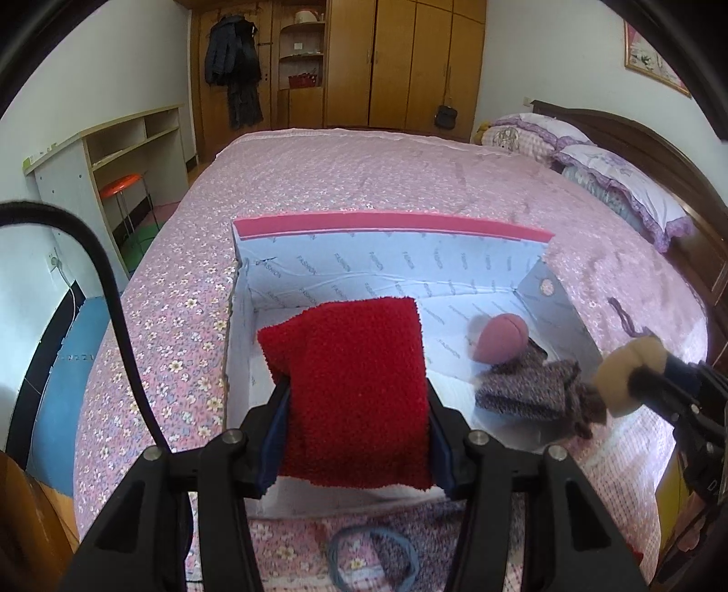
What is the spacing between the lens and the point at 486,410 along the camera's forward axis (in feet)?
0.597

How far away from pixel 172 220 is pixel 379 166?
0.472 meters

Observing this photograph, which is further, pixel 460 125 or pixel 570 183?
pixel 460 125

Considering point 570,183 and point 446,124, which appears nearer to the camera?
point 570,183

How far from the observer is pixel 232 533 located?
0.041m

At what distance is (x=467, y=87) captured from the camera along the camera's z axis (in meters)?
2.113

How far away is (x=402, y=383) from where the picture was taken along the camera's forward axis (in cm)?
9.3

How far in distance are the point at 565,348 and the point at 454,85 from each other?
3225 millimetres

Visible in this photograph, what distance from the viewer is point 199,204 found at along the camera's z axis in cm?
43.5

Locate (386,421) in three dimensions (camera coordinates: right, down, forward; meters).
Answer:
(0.011, 0.037, 0.089)

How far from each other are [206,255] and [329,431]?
0.295 m

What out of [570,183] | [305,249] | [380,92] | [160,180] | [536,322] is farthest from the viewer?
[380,92]

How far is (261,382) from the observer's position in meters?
0.191

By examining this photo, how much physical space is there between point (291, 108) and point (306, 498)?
3030mm

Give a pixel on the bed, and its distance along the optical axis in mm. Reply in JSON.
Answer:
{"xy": [364, 173], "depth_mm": 550}

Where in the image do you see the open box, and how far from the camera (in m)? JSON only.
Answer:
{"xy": [401, 273], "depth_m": 0.239}

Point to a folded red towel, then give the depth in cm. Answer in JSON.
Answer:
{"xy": [355, 392], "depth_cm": 9.4}

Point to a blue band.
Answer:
(373, 560)

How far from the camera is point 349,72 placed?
188.4 cm

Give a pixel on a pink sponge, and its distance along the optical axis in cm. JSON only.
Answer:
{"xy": [501, 337], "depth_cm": 19.9}

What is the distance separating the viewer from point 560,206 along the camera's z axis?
0.606 m

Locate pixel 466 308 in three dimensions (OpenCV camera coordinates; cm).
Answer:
(11.1, -0.5, 25.6)
